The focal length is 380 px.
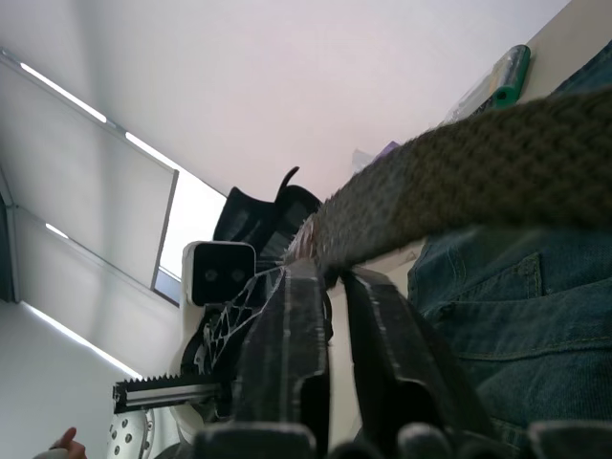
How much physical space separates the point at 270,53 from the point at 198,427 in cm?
105.6

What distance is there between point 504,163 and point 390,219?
0.024 metres

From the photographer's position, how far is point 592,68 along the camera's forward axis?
0.336 m

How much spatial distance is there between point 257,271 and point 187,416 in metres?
0.092

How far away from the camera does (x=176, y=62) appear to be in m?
1.228

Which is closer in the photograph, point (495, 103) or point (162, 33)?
point (495, 103)

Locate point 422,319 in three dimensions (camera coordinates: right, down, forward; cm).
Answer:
(2.3, 1.8, 7.6)

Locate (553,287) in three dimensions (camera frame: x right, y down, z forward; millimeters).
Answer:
(145, 33, 219)

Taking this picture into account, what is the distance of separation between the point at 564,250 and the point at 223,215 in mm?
967

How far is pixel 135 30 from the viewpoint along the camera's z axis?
3.944 ft

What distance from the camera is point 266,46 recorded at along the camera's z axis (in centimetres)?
104.5

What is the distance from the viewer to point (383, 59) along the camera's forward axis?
2.962ft

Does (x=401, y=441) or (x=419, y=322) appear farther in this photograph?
(x=419, y=322)

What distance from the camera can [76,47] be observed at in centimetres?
137.4

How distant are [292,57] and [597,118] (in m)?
1.074

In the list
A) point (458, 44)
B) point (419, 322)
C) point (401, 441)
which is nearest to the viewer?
point (401, 441)

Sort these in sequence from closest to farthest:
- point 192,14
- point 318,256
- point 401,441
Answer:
1. point 401,441
2. point 318,256
3. point 192,14

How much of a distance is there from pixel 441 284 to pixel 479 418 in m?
0.303

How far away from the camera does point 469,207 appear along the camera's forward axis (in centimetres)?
7.4

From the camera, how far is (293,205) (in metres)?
1.058

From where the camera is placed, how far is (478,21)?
2.367ft

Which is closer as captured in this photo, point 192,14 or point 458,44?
point 458,44

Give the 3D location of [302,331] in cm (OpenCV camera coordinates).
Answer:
(-0.1, 1.8, 6.7)
